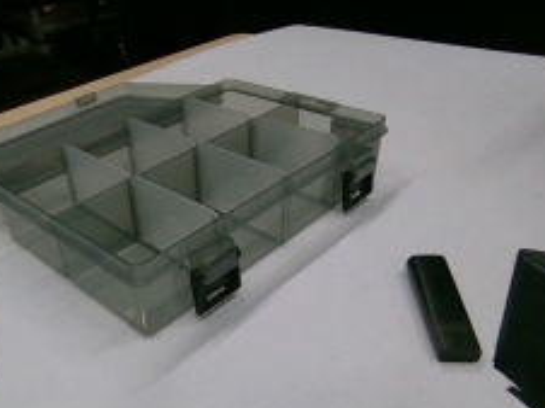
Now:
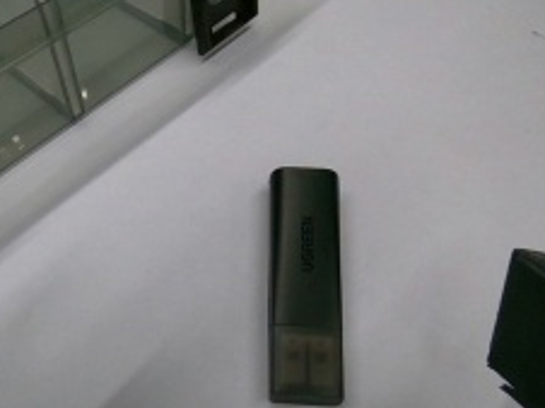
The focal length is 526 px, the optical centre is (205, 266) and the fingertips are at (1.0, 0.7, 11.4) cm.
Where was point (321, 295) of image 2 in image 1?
[453, 306]
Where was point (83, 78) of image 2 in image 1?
[288, 220]
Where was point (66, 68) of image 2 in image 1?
[286, 213]
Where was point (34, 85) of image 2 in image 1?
[255, 229]
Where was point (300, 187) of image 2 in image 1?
[426, 264]
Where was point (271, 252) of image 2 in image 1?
[418, 294]
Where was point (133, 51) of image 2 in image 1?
[304, 212]
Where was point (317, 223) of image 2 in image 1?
[441, 278]
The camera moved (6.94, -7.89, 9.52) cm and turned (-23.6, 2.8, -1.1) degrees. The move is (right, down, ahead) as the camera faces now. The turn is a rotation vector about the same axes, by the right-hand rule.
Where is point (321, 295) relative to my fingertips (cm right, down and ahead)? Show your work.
Match in image 1: (453, 306)
Lens distortion: small
With the camera's turn undone = (453, 306) rotated by (23.6, -2.8, 1.1) degrees = (436, 89)
Disparity in y = 89 - 295 = -206 px
Pixels from centre = 89 - 266 = -177 px
Depth = (focal length · move down - pixels from centre · move ahead) / disparity = (526 · (-7.89) - (-177) · 9.52) / (-206) = (-4150.14 - (-1685.04)) / (-206) = -2465.1 / (-206) = 12.0 cm
Right of the camera = (x - centre x) · depth / focal length = (321 - 205) · 12.0 / 526 = 2.6 cm
Down from the camera = (y - centre y) · depth / focal length = (295 - 266) · 12.0 / 526 = 0.7 cm
Offset = (right, down, depth) - fingertips = (2.6, 0.7, 12.0) - (1.0, 0.7, 11.4) = (1.6, 0.0, 0.6) cm
If I closed now, would that point be between the fingertips? maybe
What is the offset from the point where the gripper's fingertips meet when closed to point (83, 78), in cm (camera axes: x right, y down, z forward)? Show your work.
Match in image 1: (288, 220)
Lens distortion: small
With the camera's turn undone = (288, 220) rotated by (23.6, -2.8, 1.1) degrees = (274, -18)
Disparity in x = 274 - 83 = 191 px
Pixels from centre = 274 - 205 = 69 px
Depth = (focal length · move right - pixels from centre · move ahead) / disparity = (526 · 6.94 - 69 · 9.52) / 191 = (3650.44 - 656.88) / 191 = 2993.56 / 191 = 15.7 cm
Right of the camera = (x - centre x) · depth / focal length = (83 - 205) · 15.7 / 526 = -3.6 cm
Down from the camera = (y - centre y) · depth / focal length = (78 - 266) · 15.7 / 526 = -5.6 cm
Offset = (right, down, depth) - fingertips = (-3.6, -5.6, 15.7) - (1.0, 0.7, 11.4) = (-4.6, -6.3, 4.3) cm
If I closed now, would that point be between the fingertips? no
